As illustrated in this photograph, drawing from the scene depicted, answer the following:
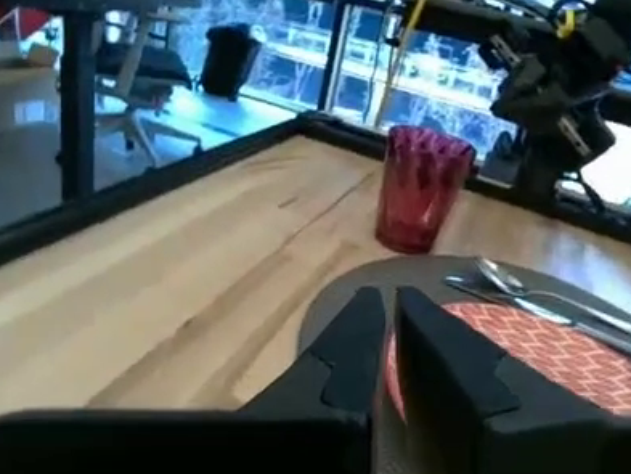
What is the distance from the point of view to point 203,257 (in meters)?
0.46

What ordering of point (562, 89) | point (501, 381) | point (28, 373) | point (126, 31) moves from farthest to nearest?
point (126, 31), point (562, 89), point (28, 373), point (501, 381)

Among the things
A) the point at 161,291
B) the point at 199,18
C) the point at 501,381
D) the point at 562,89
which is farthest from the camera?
the point at 199,18

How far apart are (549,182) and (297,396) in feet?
2.39

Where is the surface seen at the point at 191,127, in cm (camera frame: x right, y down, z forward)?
(-60.8, -54.0, 258.2)

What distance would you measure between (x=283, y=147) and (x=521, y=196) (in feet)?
1.15

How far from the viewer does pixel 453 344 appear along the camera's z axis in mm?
79

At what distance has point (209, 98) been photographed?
3.13m

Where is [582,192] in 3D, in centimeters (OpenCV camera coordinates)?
(38.0, -6.4, 72.2)

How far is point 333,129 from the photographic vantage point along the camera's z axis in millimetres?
819

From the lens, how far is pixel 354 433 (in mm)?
35

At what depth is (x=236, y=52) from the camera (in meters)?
3.11

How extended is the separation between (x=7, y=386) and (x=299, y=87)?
10.424ft

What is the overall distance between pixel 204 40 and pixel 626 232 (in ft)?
9.88

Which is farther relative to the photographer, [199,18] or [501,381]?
[199,18]

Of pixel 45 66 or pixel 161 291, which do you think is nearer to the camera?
pixel 161 291

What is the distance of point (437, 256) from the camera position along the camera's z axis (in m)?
0.54

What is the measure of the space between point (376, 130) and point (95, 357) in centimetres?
60.3

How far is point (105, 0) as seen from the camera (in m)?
1.14

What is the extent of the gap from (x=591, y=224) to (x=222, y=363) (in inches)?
22.05

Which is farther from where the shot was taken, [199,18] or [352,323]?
[199,18]

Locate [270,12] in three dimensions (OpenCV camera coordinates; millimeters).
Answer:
(-270, -1363, 3127)

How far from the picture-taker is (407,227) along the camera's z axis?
0.53 meters
